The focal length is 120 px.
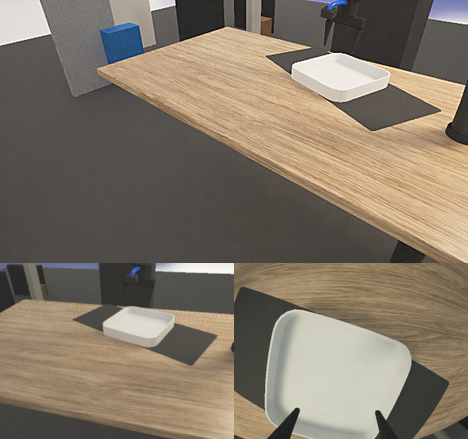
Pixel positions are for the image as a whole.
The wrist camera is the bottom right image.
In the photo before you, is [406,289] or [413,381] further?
[413,381]

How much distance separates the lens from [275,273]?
195mm

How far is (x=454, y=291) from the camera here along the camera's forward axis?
0.245 m

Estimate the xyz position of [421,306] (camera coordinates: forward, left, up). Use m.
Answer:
(0.242, -0.161, 0.102)

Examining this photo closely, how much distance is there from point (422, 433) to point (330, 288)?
0.506 meters

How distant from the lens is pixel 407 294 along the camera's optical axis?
0.767 feet

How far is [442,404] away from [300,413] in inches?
16.44

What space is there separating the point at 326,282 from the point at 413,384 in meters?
0.296

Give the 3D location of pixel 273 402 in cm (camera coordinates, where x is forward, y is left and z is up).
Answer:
(23.6, 18.2, -12.0)

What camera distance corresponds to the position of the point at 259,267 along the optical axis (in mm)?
185

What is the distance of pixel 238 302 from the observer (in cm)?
19.2

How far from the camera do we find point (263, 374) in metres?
0.227

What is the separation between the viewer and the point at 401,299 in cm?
23.4

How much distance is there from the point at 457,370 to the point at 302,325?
440 millimetres

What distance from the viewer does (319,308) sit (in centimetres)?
22.0

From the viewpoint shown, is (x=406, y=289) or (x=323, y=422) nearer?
(x=406, y=289)
